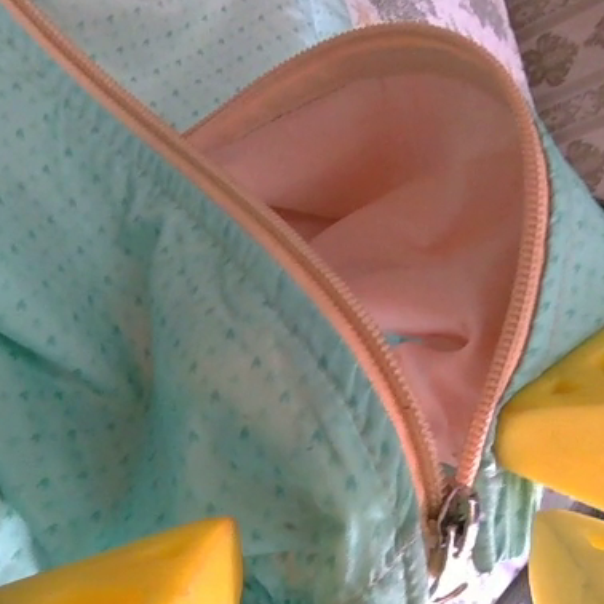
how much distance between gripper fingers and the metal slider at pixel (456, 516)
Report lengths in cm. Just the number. 3.1
